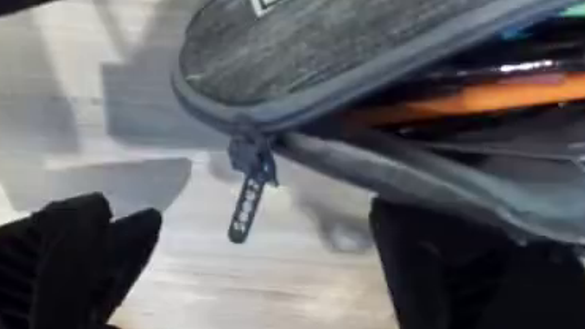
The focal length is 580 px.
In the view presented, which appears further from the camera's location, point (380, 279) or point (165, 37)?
point (380, 279)

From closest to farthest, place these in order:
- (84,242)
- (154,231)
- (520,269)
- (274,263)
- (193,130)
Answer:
(520,269)
(84,242)
(154,231)
(193,130)
(274,263)

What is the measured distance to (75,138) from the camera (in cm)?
28.1

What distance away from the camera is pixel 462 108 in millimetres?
226

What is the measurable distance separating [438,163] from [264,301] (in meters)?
0.15

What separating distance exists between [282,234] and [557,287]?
0.19m

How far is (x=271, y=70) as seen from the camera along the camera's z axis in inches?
6.91

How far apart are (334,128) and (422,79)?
0.129ft

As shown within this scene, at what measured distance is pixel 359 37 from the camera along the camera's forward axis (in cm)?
16.1

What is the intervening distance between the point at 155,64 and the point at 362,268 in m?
0.15

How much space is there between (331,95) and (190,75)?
6.3 cm

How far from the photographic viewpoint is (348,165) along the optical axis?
19.7 centimetres

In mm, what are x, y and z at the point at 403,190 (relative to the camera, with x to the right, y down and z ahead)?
(39, 9, 212)

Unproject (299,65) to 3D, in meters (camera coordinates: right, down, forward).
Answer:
(0.002, -0.029, 0.168)

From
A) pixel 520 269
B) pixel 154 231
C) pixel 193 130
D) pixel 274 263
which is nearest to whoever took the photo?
pixel 520 269

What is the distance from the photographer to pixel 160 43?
256 millimetres

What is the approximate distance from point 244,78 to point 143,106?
10.4cm

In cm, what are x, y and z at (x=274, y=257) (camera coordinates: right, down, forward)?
(-1.0, 5.0, 31.3)

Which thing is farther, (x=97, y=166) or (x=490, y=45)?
(x=97, y=166)

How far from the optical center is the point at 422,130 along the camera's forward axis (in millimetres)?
235

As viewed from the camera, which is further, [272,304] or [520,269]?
[272,304]

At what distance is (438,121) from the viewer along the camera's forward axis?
23.3 centimetres

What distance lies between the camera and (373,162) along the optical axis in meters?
0.20
